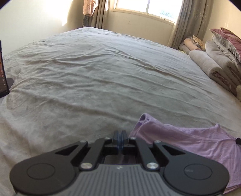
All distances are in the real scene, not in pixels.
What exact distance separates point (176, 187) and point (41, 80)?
1.101ft

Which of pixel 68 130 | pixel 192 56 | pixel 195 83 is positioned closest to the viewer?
pixel 68 130

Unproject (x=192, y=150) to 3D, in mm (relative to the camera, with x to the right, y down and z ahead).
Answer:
(126, 76, 153)

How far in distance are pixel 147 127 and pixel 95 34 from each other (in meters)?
1.077

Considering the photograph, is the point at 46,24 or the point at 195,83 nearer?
the point at 195,83

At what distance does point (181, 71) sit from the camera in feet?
1.735

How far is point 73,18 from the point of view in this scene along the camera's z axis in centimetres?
159.2

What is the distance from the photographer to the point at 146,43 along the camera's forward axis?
96.2 cm

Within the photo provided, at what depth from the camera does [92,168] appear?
58 mm

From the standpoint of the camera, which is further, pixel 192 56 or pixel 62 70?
pixel 192 56

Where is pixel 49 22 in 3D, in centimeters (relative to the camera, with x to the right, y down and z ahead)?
(-108.1, -129.1, 111.0)

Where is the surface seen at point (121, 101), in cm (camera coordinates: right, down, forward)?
(0.3, -1.0, 23.6)

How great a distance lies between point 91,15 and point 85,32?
1419 millimetres

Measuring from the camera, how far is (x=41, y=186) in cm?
3.5

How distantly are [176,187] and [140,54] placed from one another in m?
0.618

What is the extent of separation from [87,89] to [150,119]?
16.2cm

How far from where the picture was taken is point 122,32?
6.880 feet

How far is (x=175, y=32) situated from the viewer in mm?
1720

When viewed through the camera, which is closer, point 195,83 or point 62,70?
point 62,70

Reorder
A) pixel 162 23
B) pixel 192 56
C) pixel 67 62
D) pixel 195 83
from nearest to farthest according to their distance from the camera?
pixel 67 62 < pixel 195 83 < pixel 192 56 < pixel 162 23

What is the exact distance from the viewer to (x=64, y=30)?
1.545 m

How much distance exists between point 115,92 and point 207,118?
277 millimetres

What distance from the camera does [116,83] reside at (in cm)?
29.0
